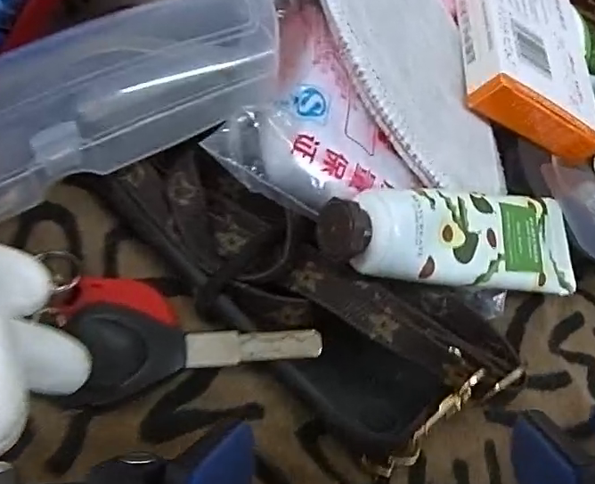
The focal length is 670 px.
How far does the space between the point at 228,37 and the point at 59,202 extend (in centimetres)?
7.4

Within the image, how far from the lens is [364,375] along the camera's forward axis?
0.191 meters

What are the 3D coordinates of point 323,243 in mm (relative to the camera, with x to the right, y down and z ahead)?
(7, 1, 188)

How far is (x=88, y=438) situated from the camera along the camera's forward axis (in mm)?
167

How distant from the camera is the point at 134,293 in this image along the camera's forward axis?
192 mm

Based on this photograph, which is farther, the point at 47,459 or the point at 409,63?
the point at 409,63

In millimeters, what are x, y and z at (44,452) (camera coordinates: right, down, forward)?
(-68, 54, 160)

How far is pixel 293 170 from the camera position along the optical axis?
7.51 inches

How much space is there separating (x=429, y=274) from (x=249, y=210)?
5.7 centimetres

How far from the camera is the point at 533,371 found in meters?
0.225

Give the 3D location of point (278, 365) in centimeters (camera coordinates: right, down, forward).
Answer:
(-0.6, 3.4, 18.6)

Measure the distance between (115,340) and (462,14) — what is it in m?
0.188

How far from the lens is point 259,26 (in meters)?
0.199

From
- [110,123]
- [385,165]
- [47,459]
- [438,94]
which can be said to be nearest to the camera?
[47,459]

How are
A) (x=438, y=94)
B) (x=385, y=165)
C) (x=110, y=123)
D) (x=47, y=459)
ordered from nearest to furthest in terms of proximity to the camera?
(x=47, y=459) → (x=110, y=123) → (x=385, y=165) → (x=438, y=94)

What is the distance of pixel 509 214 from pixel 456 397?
69 mm

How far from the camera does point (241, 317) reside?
0.187 meters

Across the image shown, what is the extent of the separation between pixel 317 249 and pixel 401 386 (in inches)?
1.91

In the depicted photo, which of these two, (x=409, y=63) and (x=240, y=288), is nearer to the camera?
(x=240, y=288)

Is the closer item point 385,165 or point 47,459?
point 47,459

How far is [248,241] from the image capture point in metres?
0.197

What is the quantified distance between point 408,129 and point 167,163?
0.079 m

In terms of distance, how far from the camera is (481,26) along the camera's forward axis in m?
0.248
